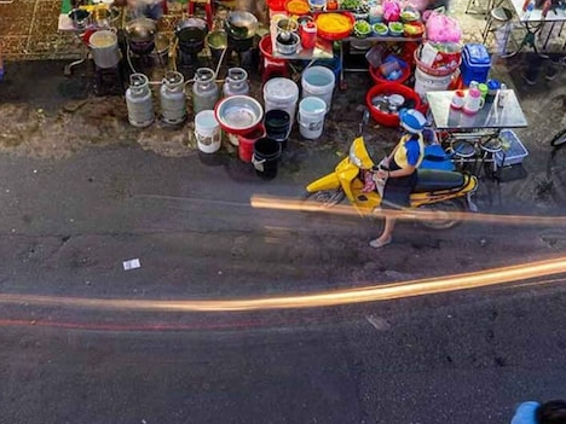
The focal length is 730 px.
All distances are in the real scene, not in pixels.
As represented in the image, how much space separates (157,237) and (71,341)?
5.54 feet

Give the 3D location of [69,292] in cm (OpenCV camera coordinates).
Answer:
(-244, 93, 826)

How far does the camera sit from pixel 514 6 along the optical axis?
1133cm

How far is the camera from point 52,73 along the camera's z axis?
11.0 meters

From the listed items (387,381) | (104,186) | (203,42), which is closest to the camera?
(387,381)

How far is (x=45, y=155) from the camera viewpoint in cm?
977

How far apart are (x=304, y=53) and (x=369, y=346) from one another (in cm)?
438

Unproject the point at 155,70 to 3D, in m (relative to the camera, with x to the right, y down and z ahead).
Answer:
(-1.97, -2.19, 11.15)

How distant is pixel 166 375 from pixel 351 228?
2965mm

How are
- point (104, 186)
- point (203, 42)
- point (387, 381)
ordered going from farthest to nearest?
point (203, 42) → point (104, 186) → point (387, 381)

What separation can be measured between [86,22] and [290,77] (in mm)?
3092

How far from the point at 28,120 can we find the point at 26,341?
12.3 feet

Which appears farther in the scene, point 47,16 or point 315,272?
point 47,16

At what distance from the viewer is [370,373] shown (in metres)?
7.71

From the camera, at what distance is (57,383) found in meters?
7.48

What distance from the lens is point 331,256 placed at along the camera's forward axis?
28.8 feet

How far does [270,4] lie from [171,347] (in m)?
5.62

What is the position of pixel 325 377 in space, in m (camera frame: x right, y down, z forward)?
(0.45, 1.74, 7.65)

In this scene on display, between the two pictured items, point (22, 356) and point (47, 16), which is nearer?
point (22, 356)

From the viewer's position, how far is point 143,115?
10118 millimetres

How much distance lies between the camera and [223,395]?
746 centimetres

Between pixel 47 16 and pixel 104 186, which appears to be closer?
pixel 104 186

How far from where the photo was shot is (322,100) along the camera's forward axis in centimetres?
999
